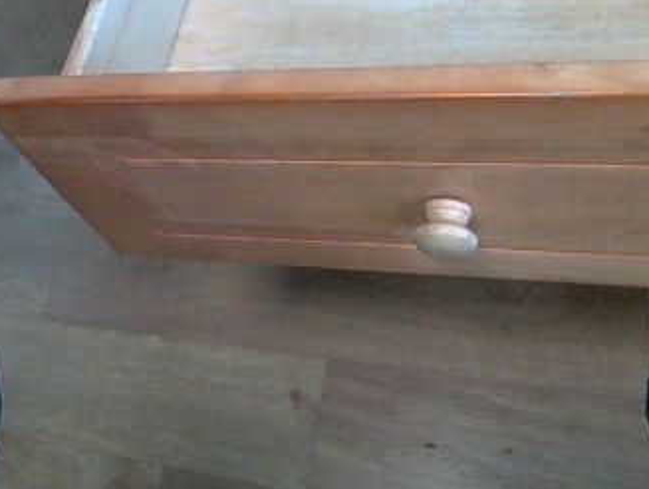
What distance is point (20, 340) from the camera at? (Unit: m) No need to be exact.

Close to 0.74 m.

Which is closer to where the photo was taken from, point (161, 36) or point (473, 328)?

Point (161, 36) sits closer.

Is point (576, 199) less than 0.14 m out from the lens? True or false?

False

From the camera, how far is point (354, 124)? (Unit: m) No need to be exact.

Approximately 0.28 m.

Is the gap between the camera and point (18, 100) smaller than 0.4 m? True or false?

True

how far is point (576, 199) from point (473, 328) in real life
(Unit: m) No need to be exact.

I get 0.36 m.

